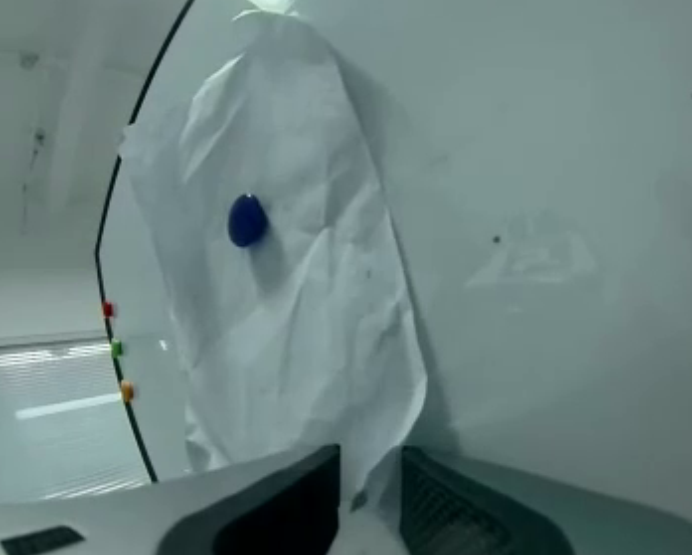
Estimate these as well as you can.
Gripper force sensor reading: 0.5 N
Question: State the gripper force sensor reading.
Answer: The gripper force sensor reads 0.5 N.

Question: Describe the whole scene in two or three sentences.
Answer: A wrinkled white sheet hangs against a smooth, pale board, with a dark blue rounded magnet-like piece on it. Small red, green and orange pieces sit along the board's dark edge at the left, with window blinds beyond them. The dark tips of a gripper are visible at the bottom.

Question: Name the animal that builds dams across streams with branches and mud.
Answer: The beaver

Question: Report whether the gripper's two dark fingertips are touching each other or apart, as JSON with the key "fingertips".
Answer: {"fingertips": "apart"}

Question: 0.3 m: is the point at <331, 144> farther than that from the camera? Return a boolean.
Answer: False

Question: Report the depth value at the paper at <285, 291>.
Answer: About 0.146 m.

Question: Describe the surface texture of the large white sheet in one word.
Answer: Wrinkled

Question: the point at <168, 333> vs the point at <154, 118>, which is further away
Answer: The point at <154, 118>.

